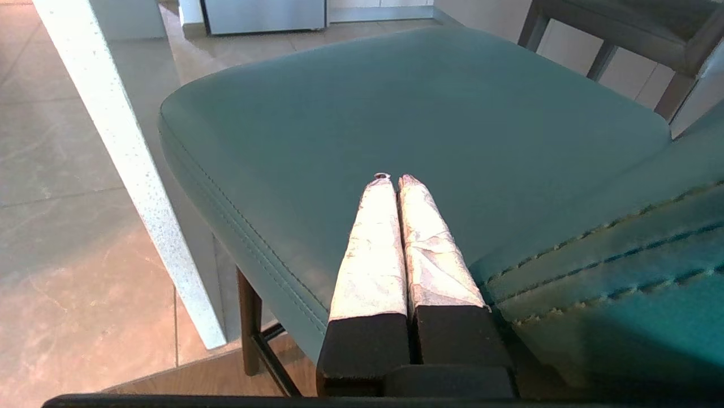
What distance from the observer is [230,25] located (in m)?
1.93

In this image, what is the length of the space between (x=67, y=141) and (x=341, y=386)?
1.58 meters

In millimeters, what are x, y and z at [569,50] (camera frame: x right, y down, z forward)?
(850, -657, 1509)

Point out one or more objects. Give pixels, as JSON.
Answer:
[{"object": "teal seat", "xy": [396, 102]}]

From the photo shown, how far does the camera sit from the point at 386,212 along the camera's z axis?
0.11 m

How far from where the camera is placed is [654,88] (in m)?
1.24

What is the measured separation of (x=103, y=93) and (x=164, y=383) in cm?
59.9

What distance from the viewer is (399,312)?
0.08m

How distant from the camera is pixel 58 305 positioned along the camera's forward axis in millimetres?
824

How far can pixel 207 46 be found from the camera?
1855 millimetres

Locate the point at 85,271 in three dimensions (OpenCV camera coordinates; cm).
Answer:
(-68.5, 15.3, 89.2)

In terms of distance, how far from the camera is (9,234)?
953 millimetres

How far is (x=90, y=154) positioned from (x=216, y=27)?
3.442 ft

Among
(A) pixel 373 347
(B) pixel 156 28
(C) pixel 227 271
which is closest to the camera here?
(A) pixel 373 347

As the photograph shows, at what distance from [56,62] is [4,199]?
3.103 feet

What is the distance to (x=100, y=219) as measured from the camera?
1.01 m

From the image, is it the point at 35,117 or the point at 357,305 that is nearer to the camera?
the point at 357,305

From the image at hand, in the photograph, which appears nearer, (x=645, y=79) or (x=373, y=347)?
(x=373, y=347)
